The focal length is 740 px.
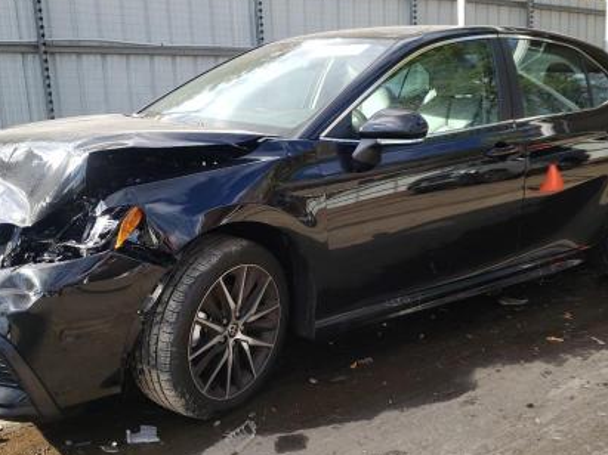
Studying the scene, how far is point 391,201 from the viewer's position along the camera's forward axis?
11.4 feet

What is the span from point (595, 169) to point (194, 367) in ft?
9.24

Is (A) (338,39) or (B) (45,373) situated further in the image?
(A) (338,39)

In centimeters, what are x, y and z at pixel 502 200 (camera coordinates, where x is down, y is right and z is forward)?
(-15, 106, 396)

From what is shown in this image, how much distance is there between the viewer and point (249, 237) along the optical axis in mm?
3176

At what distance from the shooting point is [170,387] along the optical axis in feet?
9.51

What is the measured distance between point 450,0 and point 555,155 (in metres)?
10.7

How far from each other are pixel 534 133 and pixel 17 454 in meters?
3.06

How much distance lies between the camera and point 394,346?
399cm

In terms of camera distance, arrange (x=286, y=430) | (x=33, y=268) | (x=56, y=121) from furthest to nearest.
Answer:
(x=56, y=121) → (x=286, y=430) → (x=33, y=268)

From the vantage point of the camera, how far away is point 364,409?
3269 millimetres

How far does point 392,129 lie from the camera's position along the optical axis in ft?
10.7

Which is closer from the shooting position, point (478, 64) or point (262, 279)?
point (262, 279)

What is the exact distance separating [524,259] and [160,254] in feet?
7.49

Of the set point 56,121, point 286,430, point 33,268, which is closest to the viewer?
point 33,268

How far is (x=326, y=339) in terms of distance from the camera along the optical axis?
11.4ft

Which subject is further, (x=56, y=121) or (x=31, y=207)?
(x=56, y=121)

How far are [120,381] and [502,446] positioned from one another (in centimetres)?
152

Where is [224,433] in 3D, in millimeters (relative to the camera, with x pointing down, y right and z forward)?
(851, -329, 3060)

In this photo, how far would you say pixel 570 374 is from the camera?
3.63 m

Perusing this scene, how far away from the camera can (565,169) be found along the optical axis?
4.29 metres

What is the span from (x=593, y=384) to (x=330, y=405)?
1.27 metres

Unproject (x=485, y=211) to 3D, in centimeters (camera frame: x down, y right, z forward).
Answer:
(-8, 95, 389)
